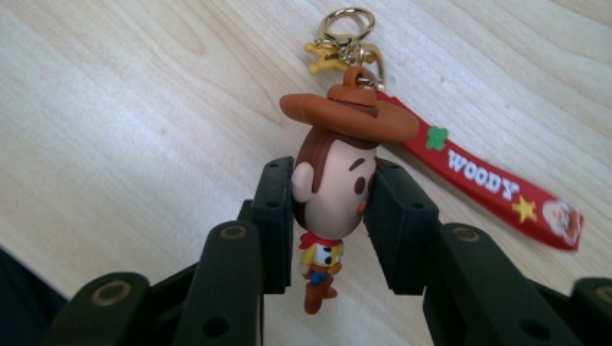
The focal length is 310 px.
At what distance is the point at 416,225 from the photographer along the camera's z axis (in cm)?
7.6

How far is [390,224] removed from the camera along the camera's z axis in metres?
0.084

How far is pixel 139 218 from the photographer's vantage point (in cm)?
14.9

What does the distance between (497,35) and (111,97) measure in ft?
0.586

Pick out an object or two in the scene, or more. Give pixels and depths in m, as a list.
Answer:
- cowboy figure keychain [332, 195]: 0.090 m

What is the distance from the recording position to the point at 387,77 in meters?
0.142

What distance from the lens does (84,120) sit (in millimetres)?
145

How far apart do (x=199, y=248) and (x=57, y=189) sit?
0.074 metres

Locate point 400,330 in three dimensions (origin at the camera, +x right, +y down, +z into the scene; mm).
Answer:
(47, 77, 153)

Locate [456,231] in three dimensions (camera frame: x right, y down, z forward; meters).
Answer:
(0.036, 0.014, 0.074)

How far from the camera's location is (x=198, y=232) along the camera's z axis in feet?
0.490

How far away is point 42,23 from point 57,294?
0.133m

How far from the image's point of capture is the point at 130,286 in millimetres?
60

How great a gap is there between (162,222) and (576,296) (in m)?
0.150

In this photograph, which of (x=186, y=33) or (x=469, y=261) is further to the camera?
(x=186, y=33)

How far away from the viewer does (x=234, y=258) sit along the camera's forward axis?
0.211 feet

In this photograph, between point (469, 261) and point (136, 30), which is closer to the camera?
point (469, 261)
